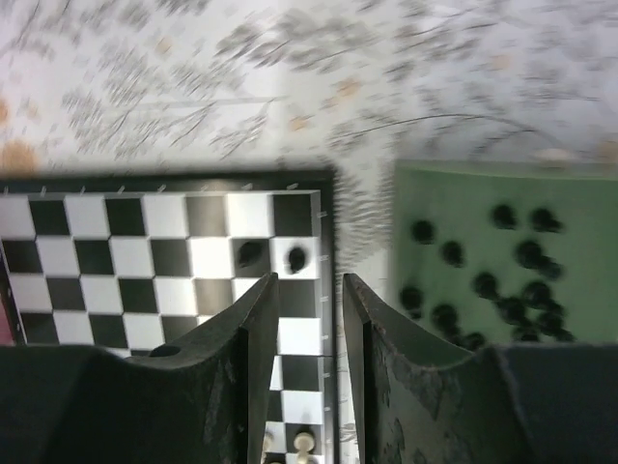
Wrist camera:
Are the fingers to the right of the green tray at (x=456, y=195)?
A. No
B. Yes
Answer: A.
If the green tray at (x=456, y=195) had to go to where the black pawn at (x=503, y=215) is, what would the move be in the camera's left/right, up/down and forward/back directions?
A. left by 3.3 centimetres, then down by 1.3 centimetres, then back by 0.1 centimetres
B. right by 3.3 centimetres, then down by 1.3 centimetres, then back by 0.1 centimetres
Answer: B.
